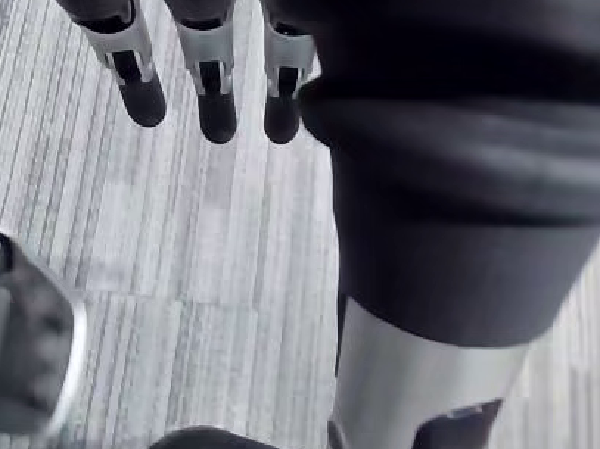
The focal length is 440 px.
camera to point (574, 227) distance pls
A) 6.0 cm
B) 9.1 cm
A
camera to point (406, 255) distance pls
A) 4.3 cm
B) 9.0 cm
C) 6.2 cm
C
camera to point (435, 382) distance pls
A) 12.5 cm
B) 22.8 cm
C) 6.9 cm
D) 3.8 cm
C
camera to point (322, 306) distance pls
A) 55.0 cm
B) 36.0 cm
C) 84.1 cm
A
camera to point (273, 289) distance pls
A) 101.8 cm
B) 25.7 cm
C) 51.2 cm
C
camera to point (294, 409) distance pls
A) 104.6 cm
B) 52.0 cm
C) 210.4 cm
B
